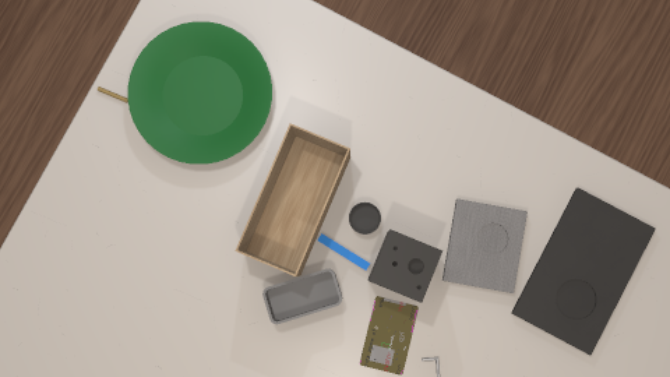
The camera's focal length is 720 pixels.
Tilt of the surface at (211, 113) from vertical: 90°
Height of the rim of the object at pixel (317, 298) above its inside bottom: 24 mm
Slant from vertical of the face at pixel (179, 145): 65°
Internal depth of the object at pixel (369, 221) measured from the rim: 12 mm
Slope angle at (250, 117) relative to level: 25°
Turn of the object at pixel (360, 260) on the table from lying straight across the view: 32°
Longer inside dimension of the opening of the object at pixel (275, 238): 154 mm
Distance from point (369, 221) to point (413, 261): 93 mm
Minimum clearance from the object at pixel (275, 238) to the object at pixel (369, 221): 26 mm
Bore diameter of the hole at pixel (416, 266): 18 mm
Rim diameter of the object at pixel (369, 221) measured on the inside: 37 mm
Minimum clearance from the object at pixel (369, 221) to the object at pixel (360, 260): 24 mm
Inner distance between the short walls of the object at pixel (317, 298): 82 mm
